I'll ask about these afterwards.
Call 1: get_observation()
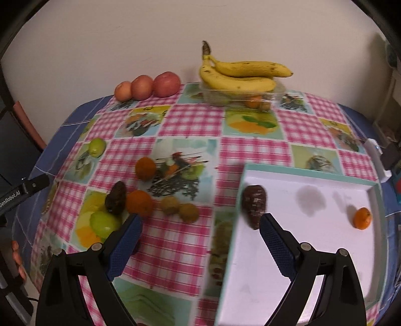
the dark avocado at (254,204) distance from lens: 172 mm
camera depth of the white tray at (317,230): 159 mm
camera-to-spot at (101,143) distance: 286 mm
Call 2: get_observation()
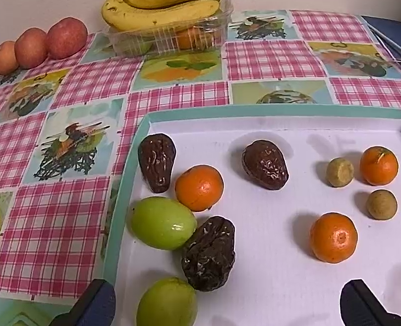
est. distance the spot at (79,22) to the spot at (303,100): 425 mm
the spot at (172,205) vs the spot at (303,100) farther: the spot at (303,100)
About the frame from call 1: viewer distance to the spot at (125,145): 298 mm
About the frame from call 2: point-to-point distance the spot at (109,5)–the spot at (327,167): 376 mm
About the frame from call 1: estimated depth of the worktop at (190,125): 297 mm
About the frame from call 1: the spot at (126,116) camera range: 359 mm
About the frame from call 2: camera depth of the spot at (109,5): 398 mm
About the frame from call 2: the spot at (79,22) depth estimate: 493 mm
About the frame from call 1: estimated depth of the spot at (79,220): 213 mm
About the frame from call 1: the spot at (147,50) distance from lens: 353 mm
